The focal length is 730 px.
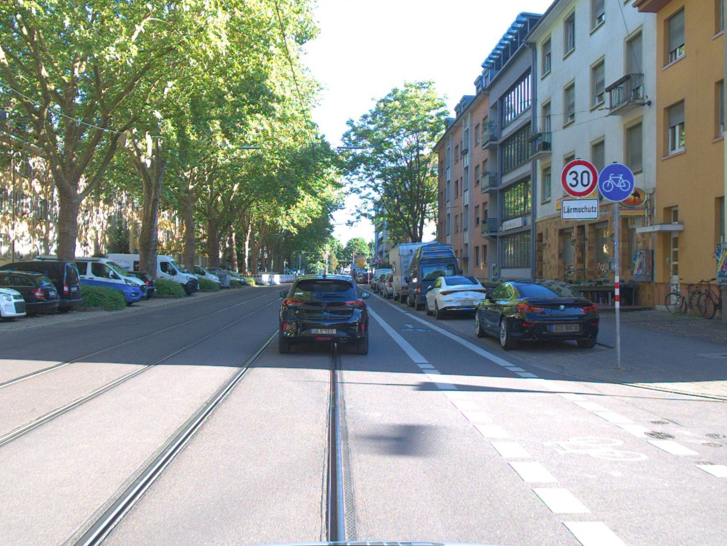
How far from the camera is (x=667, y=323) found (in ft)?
63.9

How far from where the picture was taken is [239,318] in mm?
23855

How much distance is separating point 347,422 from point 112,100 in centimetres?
2557

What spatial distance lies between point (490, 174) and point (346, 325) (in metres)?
36.4

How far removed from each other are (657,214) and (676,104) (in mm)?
3461

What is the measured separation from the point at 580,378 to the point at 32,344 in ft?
36.1

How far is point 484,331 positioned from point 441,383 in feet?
26.2

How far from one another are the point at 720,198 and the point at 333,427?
57.8 ft

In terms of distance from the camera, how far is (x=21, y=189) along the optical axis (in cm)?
5252

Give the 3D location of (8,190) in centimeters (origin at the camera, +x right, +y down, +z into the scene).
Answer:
(-2465, -544, 5041)

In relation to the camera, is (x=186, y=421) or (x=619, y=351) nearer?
(x=186, y=421)

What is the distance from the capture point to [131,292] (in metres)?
31.9

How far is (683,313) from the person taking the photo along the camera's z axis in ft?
73.4

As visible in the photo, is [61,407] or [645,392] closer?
[61,407]

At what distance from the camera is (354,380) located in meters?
10.4

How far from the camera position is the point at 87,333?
59.6 ft

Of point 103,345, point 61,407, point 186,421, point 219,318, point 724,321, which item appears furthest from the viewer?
point 219,318

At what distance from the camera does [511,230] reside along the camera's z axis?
44.1 m

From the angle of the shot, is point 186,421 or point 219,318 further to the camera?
point 219,318

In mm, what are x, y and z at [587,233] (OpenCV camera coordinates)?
(9557, -1620, 31465)

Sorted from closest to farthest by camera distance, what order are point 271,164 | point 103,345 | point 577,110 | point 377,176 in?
point 103,345 < point 577,110 < point 271,164 < point 377,176

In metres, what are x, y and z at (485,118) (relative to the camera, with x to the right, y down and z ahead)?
(8.76, -10.55, 52.70)

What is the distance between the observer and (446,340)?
55.9 feet
